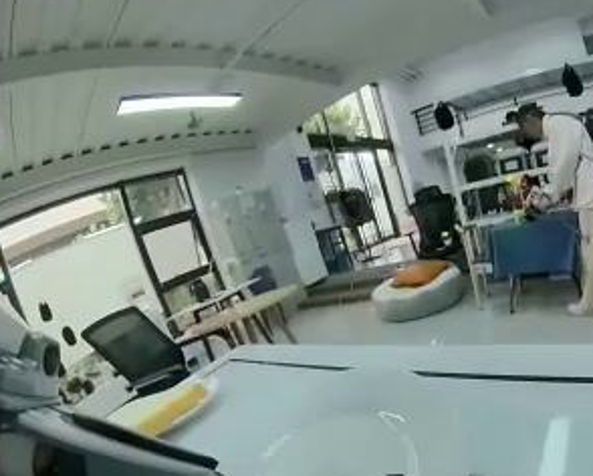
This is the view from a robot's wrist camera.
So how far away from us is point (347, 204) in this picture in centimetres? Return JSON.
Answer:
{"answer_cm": 572}
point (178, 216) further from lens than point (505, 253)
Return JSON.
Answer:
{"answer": true}
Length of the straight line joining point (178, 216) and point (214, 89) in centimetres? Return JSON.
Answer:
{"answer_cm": 185}
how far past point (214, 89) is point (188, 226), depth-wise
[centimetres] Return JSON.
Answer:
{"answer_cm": 116}
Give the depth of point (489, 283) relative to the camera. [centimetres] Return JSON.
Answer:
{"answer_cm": 251}
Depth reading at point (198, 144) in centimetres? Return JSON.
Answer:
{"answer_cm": 484}
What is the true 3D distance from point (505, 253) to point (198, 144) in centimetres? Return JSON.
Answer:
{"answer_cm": 442}
